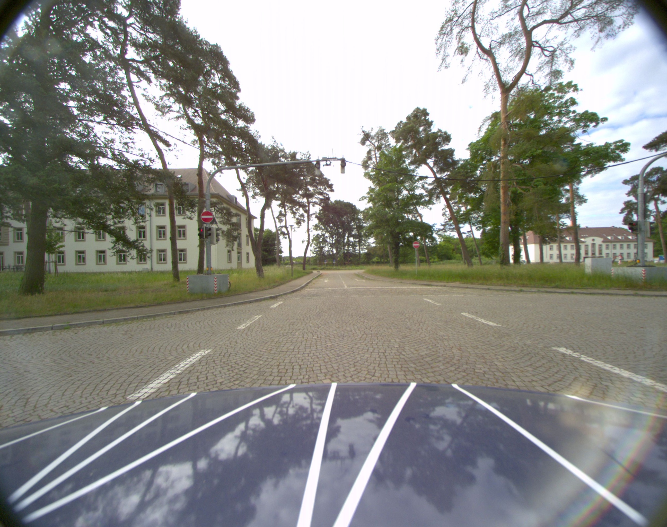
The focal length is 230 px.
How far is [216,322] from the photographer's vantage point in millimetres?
7128

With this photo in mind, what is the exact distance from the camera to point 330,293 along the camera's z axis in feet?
43.4

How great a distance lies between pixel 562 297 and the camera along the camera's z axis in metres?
11.3

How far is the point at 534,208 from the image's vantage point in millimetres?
14320

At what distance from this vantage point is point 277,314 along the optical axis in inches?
309

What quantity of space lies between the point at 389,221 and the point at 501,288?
12558 mm

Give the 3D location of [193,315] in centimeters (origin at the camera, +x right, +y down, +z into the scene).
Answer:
(-510, 179, 848)

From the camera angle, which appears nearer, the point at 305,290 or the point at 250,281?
the point at 305,290

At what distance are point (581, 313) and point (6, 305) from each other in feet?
65.0

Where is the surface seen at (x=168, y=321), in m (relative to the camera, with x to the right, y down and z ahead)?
(-5.47, 1.81, 7.73)

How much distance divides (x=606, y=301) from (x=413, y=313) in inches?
348

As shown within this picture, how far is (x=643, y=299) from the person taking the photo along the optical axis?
10.2 meters

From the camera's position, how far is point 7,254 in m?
34.6

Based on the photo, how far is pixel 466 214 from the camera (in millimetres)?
26214

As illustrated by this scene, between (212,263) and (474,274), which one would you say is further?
(212,263)

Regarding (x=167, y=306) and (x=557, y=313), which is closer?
(x=557, y=313)

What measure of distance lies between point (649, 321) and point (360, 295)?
9.53 m

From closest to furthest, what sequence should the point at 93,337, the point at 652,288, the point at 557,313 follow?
the point at 93,337, the point at 557,313, the point at 652,288

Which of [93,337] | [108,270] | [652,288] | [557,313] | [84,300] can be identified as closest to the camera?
[93,337]

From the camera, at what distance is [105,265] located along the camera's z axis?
34.6 m

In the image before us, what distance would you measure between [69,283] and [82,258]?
91.0ft

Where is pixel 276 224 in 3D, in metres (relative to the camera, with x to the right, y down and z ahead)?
(-7.81, -5.54, 31.50)

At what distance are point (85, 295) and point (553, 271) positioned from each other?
25677 millimetres
